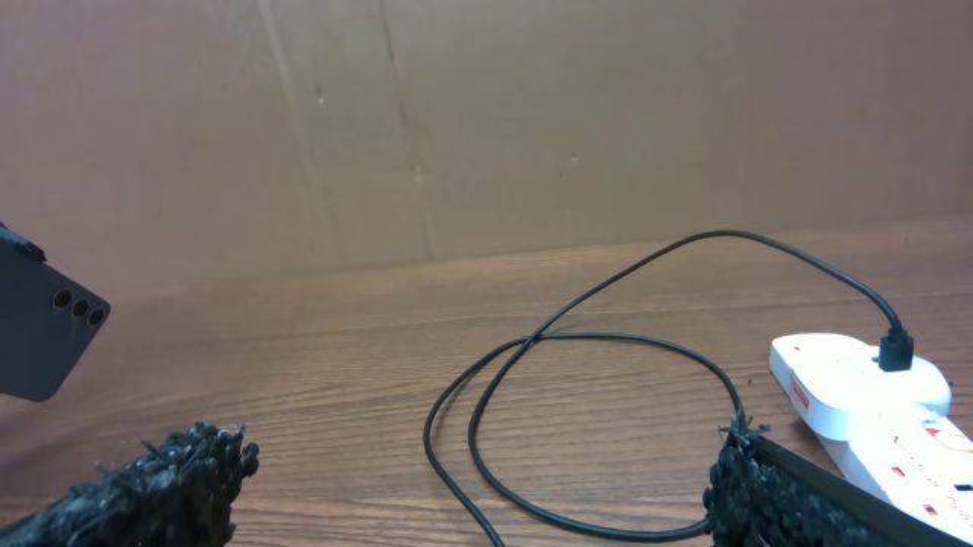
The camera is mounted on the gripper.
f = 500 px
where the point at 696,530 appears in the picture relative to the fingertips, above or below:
Below.
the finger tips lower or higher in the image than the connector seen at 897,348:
Lower.
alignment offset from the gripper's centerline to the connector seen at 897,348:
Right: 22.4 cm, down: 7.7 cm.
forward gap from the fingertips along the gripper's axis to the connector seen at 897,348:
15.3 cm.
